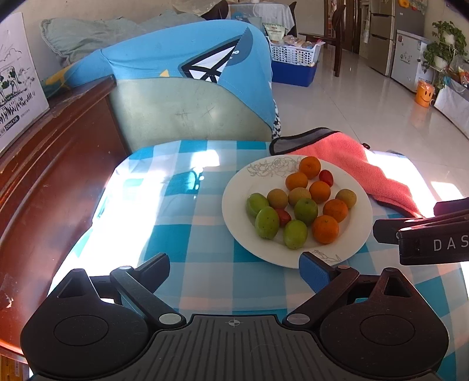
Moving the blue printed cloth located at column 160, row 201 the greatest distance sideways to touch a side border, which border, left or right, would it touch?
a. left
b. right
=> b
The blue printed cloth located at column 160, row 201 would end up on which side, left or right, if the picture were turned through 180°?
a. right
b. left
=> a
